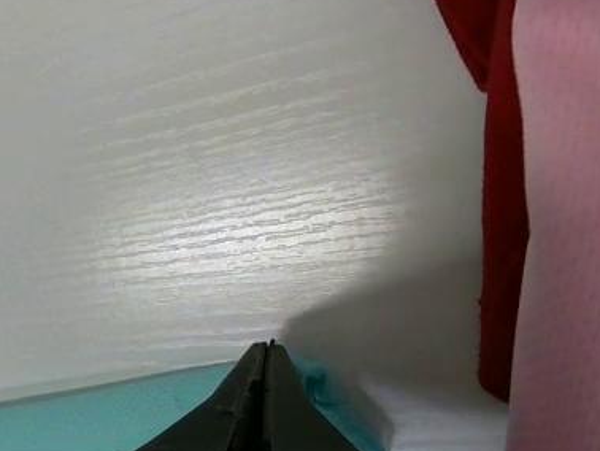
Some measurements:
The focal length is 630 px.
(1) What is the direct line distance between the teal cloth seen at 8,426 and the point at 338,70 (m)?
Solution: approximately 0.148 m
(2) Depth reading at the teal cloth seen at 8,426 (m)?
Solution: approximately 0.189 m
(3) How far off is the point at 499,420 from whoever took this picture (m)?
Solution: approximately 0.138 m
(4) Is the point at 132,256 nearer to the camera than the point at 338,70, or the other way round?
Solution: the point at 338,70
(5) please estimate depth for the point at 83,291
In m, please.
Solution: approximately 0.170 m
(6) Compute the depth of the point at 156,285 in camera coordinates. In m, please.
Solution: approximately 0.162 m
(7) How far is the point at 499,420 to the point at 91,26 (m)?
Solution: approximately 0.134 m
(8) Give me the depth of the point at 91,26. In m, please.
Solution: approximately 0.155 m
